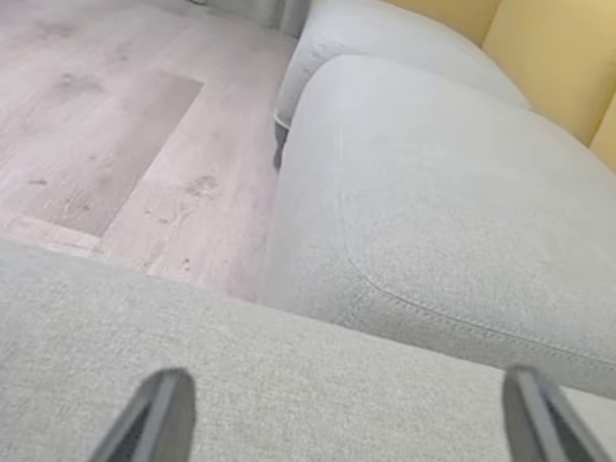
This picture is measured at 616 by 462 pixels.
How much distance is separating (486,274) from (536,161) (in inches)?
17.82

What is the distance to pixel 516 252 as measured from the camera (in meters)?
0.705

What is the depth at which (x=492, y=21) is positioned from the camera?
271.8 centimetres

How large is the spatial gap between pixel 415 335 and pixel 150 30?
2387mm

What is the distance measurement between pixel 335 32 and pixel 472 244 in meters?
1.216

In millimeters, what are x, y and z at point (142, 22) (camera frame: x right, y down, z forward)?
(-579, -724, 2836)

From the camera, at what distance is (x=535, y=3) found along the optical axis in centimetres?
233.2

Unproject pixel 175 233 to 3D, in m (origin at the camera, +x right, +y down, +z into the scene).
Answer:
(-0.230, 0.007, 1.359)

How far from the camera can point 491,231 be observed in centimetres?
73.6

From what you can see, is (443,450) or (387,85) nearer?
(443,450)

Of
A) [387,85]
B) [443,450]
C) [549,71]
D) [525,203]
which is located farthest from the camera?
[549,71]

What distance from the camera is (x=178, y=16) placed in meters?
3.156

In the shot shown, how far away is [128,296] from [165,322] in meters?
0.033

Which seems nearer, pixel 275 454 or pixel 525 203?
pixel 275 454

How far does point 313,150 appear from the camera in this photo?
3.471 feet

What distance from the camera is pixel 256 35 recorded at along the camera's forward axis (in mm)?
3325

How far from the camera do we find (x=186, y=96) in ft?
7.072

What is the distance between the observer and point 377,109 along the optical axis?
1109 millimetres

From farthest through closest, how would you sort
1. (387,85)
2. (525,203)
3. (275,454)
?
1. (387,85)
2. (525,203)
3. (275,454)

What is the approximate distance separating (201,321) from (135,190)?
3.653 ft

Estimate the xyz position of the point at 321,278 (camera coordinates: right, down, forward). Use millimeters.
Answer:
(12, 42, 663)

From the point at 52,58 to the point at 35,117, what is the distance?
47.6 centimetres
